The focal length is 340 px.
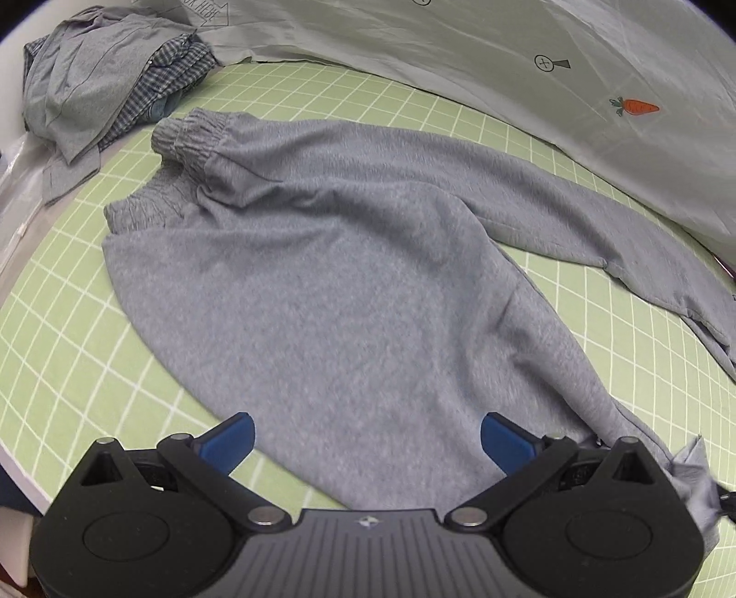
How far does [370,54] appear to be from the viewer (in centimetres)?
40.3

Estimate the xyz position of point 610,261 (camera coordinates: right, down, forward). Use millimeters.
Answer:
(266, -83, 307)

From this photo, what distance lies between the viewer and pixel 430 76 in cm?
40.6

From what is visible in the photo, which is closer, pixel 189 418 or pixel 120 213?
pixel 189 418

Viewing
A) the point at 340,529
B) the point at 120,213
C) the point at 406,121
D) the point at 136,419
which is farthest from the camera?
the point at 406,121

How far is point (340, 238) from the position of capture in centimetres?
26.2

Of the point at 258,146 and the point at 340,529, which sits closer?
the point at 340,529

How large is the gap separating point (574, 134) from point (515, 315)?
1.231 ft

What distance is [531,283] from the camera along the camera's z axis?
0.901 ft

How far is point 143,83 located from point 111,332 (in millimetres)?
378

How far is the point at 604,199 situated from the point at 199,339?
1.672 ft

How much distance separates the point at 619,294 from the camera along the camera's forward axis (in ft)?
1.001

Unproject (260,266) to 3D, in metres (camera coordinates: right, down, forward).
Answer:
(-0.084, -0.053, 0.251)

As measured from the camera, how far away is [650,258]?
0.335m

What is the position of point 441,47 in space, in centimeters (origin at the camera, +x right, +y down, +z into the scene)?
(10.4, -41.8, 35.9)

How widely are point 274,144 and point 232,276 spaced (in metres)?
0.130

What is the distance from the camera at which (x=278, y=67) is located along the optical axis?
0.417 metres

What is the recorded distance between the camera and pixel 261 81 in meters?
0.392

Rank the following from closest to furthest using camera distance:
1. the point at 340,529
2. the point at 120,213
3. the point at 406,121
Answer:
the point at 340,529 < the point at 120,213 < the point at 406,121

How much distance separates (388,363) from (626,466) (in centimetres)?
17.6

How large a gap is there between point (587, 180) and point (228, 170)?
1.504ft

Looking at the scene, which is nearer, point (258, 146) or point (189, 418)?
point (189, 418)

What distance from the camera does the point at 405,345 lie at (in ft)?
0.794
